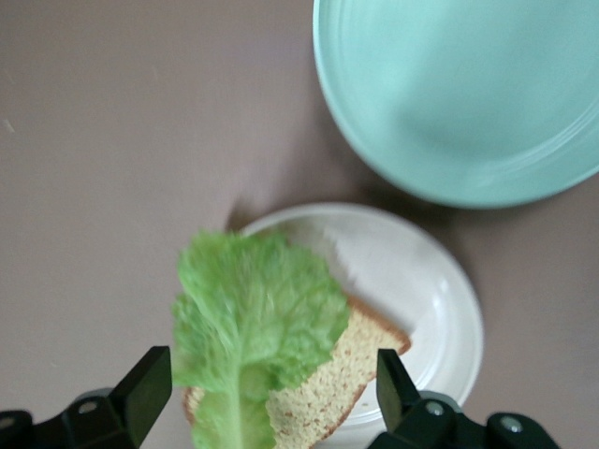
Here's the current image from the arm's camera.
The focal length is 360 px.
> lateral delta fingertips to the lettuce @ (252,327)
(in cm) Answer in JSON. Positive means right.
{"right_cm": -1.9}
> What is the forward (approach-axis) distance from the jaw tips to the lettuce @ (252,327), in cm? Answer in JSON.
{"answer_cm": 5.7}
